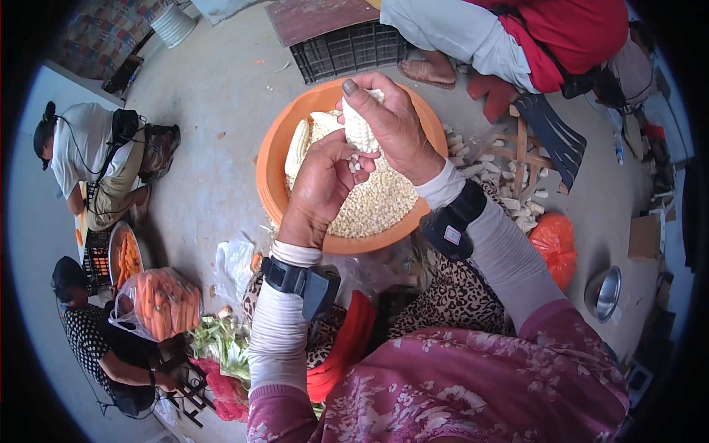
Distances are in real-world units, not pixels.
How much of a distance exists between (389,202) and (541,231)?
580mm

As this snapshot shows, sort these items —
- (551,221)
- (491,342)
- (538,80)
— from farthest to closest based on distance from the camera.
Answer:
1. (551,221)
2. (538,80)
3. (491,342)

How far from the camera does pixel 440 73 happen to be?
2.242ft

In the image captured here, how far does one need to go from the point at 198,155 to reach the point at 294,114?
59.0cm

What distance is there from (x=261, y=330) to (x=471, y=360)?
0.846 ft

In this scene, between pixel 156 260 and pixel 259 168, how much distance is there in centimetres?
85.1

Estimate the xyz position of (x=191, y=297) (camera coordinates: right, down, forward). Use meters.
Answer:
(-0.675, 0.336, 0.705)

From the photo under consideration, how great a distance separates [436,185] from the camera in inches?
9.12

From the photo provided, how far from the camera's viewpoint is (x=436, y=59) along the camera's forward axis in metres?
0.617

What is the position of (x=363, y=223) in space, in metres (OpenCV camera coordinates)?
(0.022, 0.022, 0.632)

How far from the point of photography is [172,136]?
84.2 centimetres

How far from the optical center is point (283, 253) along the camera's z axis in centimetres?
24.4

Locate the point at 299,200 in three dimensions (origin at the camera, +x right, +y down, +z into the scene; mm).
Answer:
(-58, -16, 231)

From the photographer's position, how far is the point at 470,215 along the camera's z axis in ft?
0.782

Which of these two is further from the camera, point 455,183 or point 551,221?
point 551,221

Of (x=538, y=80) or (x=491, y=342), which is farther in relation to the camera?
(x=538, y=80)

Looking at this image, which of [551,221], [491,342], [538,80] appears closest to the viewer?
[491,342]

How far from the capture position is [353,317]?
0.423 m

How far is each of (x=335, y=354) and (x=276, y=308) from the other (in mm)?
167

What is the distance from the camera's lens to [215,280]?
2.349 ft

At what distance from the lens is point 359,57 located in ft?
2.394

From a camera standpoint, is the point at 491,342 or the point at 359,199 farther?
the point at 359,199

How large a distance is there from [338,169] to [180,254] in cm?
97.7
